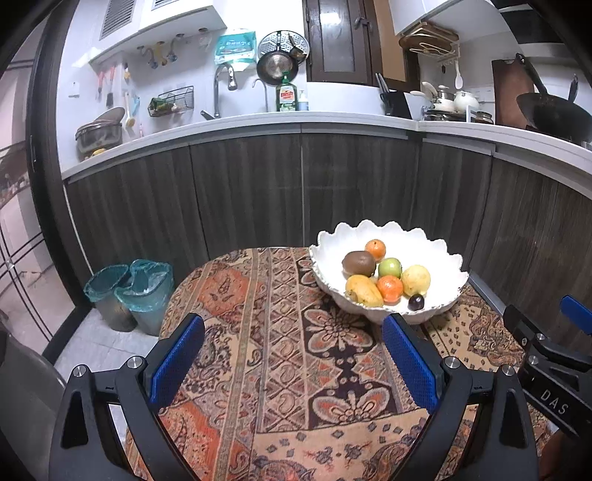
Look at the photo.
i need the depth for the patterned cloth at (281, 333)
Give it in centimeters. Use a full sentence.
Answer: In this image, the depth of the patterned cloth at (281, 333) is roughly 31.1 centimeters.
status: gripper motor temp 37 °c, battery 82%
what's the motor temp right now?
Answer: 37 °c
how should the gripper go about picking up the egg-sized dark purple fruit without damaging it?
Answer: close the pads on it slowly and gently so it doesn't get squashed or roll away.
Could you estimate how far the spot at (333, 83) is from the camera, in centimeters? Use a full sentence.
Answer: From where the picture was taken, the spot at (333, 83) is about 102.1 centimeters away.
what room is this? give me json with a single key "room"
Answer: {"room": "kitchen"}
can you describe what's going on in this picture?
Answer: it's a kitchen seen past some black robot grippers with blue pads. in front there's a patterned cloth with a bowl of assorted fruit on it. behind that are dark cabinets with a pale countertop, pans and utensils on the wall, and a couple of bins on the floor.
